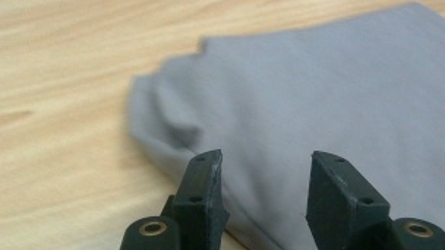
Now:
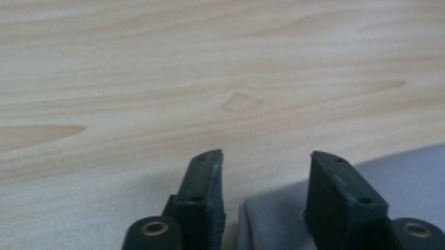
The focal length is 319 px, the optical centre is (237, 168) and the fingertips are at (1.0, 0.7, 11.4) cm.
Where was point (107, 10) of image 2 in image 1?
[41, 25]
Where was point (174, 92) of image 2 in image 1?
[104, 76]
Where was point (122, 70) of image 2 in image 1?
[58, 67]
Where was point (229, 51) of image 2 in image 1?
[146, 39]
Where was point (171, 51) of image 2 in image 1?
[99, 47]
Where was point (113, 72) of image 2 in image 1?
[50, 69]
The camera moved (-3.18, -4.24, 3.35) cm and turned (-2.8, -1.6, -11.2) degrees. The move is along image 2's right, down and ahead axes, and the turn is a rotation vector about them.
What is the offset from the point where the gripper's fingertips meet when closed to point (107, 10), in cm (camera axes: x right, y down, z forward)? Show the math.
In image 1: (41, 25)
Lens distortion: small
Without the rotation = (41, 25) rotated by (2.8, 1.6, 11.2) degrees = (81, -27)
Parallax in y = -27 - 10 = -37 px
Pixels from centre = -27 - 168 = -195 px
Depth = (focal length * move down - pixels from centre * move ahead) / parallax = (319 * (-4.24) - (-195) * 3.35) / (-37) = (-1352.56 - (-653.25)) / (-37) = -699.31 / (-37) = 18.9 cm
Right of the camera = (x - centre x) * depth / focal length = (107 - 237) * 18.9 / 319 = -7.7 cm
Down from the camera = (y - centre y) * depth / focal length = (10 - 168) * 18.9 / 319 = -9.4 cm
Offset = (right, down, depth) - fingertips = (-7.7, -9.4, 18.9) - (1.0, 0.7, 11.4) = (-8.7, -10.1, 7.5) cm
Between the fingers? no
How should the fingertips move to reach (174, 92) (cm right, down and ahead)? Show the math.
In image 1: (104, 76)
Lens distortion: small
Without the rotation = (104, 76) rotated by (2.8, 1.6, 11.2) degrees = (134, 36)
Parallax in y = 36 - 92 = -56 px
Pixels from centre = 36 - 168 = -132 px
Depth = (focal length * move down - pixels from centre * move ahead) / parallax = (319 * (-4.24) - (-132) * 3.35) / (-56) = (-1352.56 - (-442.2)) / (-56) = -910.36 / (-56) = 16.3 cm
Right of the camera = (x - centre x) * depth / focal length = (174 - 237) * 16.3 / 319 = -3.2 cm
Down from the camera = (y - centre y) * depth / focal length = (92 - 168) * 16.3 / 319 = -3.9 cm
Offset = (right, down, depth) - fingertips = (-3.2, -3.9, 16.3) - (1.0, 0.7, 11.4) = (-4.2, -4.6, 4.9) cm
Between the fingers? no
